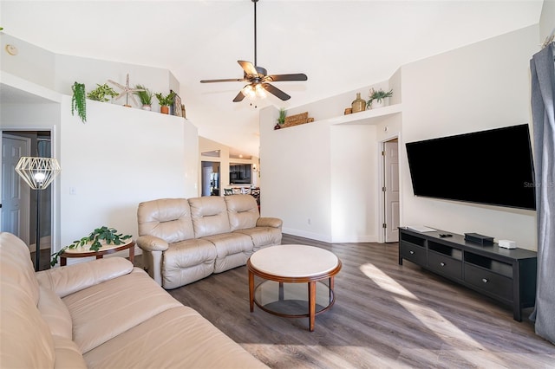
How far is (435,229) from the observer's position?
135 inches

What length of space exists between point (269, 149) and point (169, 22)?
3210 millimetres

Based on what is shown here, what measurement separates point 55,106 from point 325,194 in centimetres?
459

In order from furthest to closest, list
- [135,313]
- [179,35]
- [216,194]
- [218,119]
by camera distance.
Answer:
[216,194]
[218,119]
[179,35]
[135,313]

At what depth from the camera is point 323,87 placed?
15.8ft

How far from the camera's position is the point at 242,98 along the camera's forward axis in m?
3.26

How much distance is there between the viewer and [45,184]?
2.55 metres

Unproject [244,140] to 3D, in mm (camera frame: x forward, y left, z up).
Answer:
(9023, 1266, 1661)

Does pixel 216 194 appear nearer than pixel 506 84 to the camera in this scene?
No

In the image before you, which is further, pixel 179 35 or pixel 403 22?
pixel 179 35

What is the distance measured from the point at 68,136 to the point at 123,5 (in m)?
1.96

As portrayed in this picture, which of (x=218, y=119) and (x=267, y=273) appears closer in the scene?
(x=267, y=273)

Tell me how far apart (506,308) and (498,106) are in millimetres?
2264

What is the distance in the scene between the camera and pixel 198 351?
3.61ft

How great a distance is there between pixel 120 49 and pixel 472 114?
206 inches

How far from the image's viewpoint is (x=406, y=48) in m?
3.49

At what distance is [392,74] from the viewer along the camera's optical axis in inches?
161

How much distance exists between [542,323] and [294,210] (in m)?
3.94

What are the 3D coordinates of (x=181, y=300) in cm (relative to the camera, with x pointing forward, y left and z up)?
(247, 100, -120)

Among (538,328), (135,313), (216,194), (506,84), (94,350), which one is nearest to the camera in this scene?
(94,350)

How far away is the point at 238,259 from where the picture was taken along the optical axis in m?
3.29

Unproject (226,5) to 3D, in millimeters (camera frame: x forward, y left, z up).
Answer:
(3209, 684, 2415)

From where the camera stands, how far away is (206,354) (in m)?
1.08
